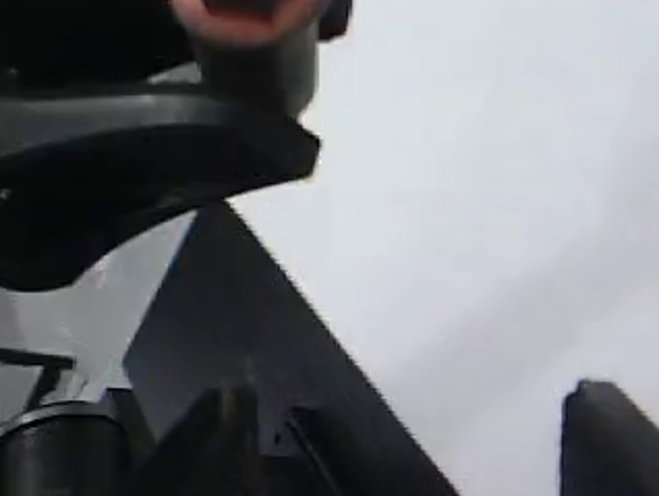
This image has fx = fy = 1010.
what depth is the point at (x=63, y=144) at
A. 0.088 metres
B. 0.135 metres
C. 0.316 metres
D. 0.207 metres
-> B
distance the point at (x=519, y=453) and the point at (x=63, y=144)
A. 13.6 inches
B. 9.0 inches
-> A
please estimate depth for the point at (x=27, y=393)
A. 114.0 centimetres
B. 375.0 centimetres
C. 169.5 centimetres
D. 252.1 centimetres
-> D
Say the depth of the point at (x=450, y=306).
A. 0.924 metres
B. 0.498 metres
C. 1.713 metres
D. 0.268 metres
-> B
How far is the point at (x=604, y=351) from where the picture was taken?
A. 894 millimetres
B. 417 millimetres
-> B
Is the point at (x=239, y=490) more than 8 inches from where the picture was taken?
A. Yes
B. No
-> B
